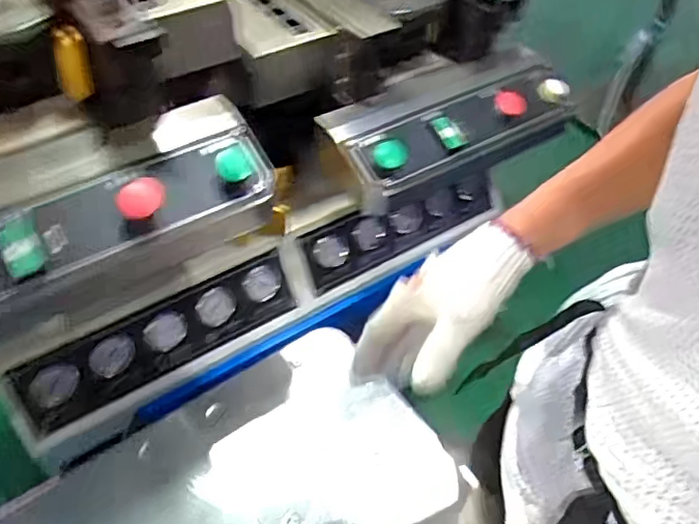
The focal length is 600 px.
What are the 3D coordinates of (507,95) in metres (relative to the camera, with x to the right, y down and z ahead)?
(0.239, -0.251, 0.915)

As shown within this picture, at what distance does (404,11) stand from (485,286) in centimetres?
55.1

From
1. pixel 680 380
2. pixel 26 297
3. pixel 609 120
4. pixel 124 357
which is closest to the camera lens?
pixel 680 380

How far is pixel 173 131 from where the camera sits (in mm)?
692

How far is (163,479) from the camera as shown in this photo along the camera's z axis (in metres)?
0.706

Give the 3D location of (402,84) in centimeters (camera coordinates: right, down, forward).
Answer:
(7.9, -26.6, 90.3)

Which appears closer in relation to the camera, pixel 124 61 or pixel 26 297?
pixel 26 297

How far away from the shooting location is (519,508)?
2.106 feet

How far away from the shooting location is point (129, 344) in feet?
2.710

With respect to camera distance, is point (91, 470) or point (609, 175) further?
point (91, 470)

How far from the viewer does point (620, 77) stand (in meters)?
2.254

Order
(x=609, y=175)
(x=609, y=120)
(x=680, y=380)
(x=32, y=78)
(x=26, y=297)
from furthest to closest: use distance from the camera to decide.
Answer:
(x=609, y=120) → (x=32, y=78) → (x=26, y=297) → (x=609, y=175) → (x=680, y=380)

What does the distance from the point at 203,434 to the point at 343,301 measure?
14.02 inches

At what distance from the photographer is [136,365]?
2.763 feet

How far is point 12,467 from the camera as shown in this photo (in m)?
1.339

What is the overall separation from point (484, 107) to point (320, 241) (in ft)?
1.070

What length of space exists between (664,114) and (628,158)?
0.041 m

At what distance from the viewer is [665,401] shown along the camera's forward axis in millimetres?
373

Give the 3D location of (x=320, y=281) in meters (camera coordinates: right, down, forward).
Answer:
(-0.048, 0.032, 0.989)

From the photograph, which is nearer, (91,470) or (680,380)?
(680,380)

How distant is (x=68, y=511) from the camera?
2.194 ft

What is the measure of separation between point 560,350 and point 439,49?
1.786 ft

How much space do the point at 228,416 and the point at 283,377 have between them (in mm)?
92
